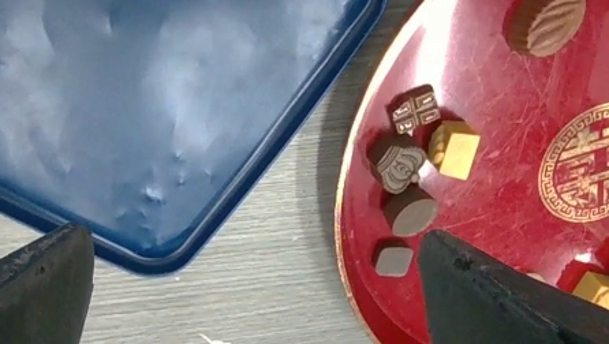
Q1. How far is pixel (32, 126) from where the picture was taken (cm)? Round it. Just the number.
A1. 25

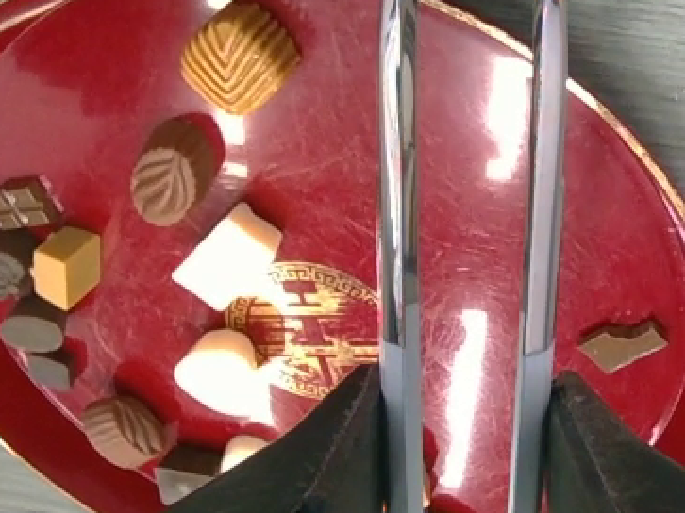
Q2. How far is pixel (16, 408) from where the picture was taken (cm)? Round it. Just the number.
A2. 38

